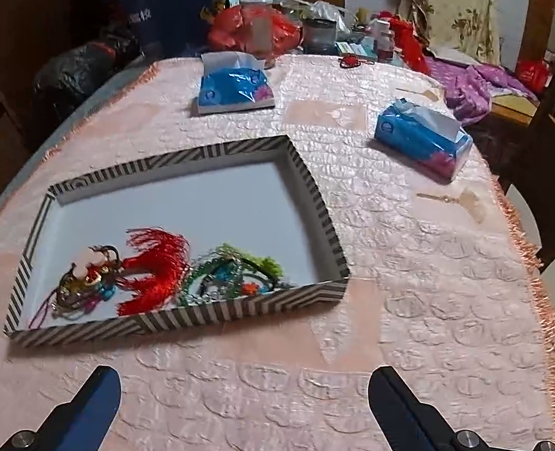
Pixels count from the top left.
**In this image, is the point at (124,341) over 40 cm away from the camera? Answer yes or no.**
no

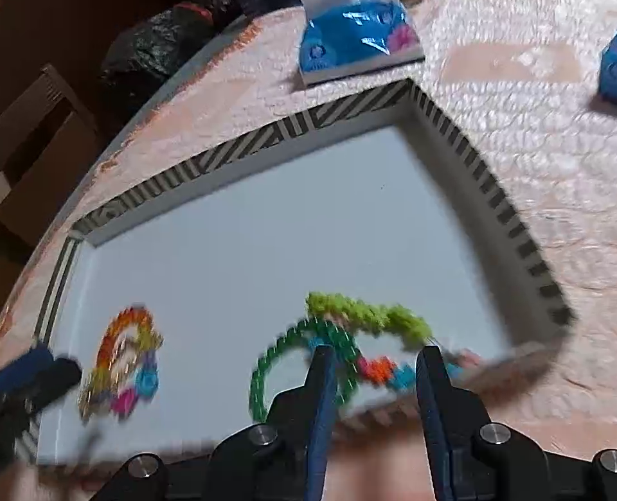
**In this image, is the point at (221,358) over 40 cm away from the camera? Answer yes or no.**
no

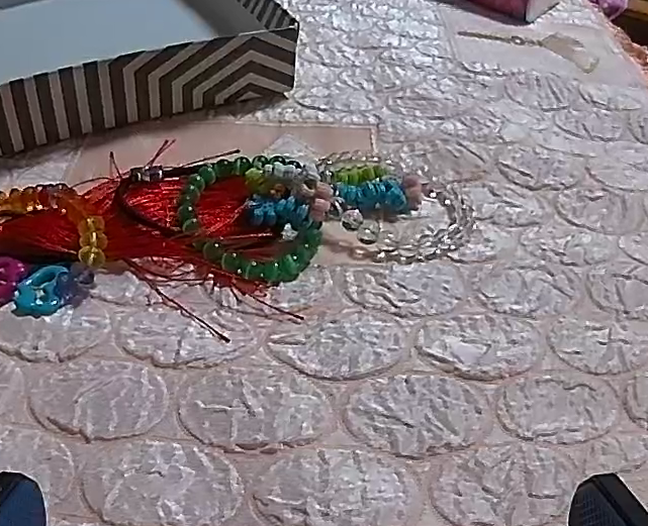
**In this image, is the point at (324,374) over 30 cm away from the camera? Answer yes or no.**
no

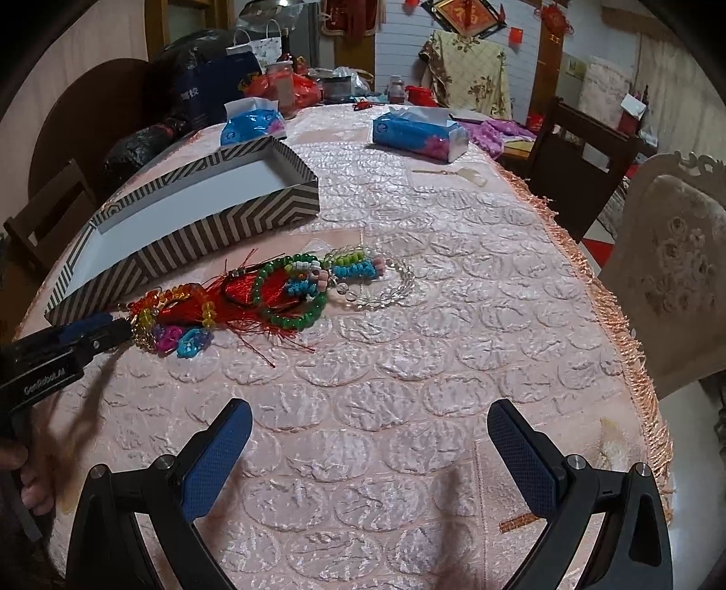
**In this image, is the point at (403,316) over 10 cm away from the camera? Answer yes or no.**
yes

